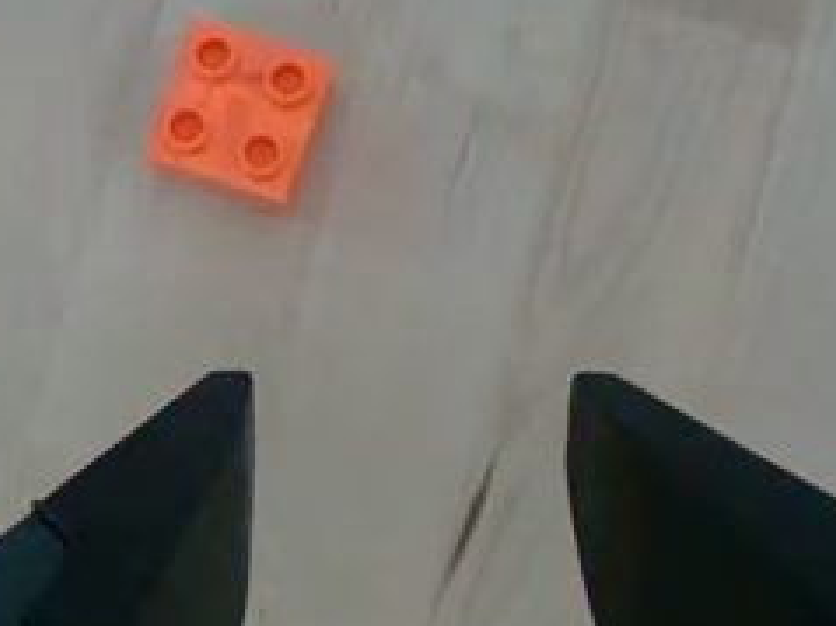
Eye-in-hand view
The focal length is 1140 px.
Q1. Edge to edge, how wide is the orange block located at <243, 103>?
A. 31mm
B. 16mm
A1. A. 31mm

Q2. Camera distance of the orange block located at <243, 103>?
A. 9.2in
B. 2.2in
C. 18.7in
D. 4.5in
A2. A. 9.2in

